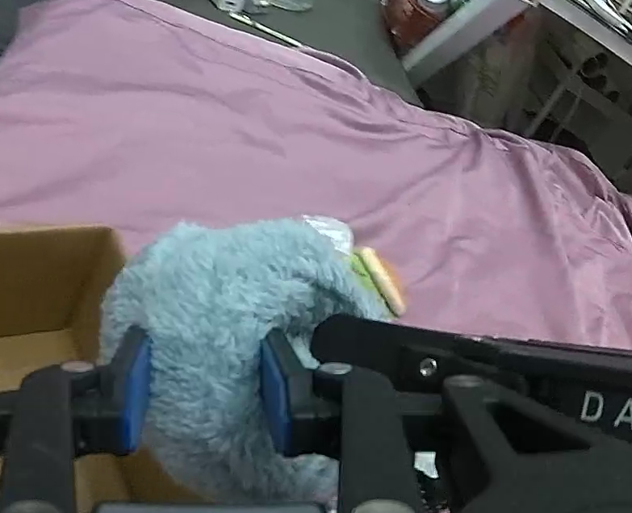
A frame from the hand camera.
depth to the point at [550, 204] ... 27.1 in
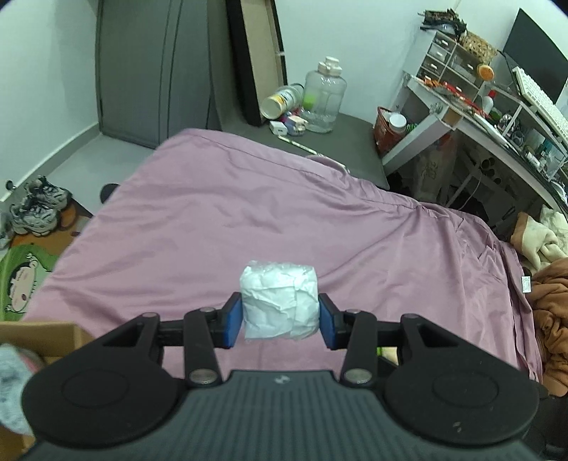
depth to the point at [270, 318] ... 5.2 in
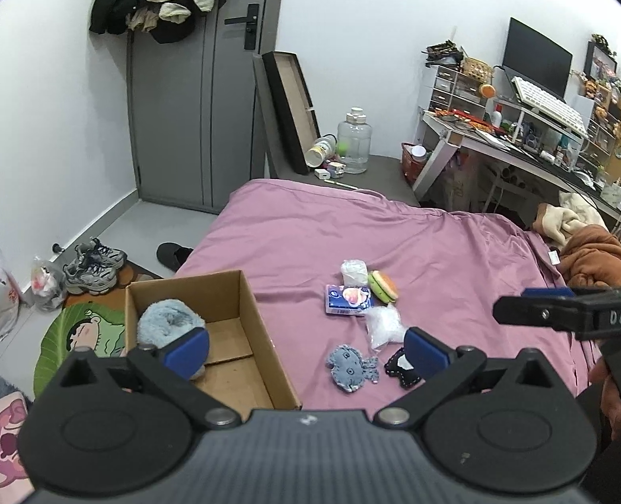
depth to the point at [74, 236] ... 42.5 in
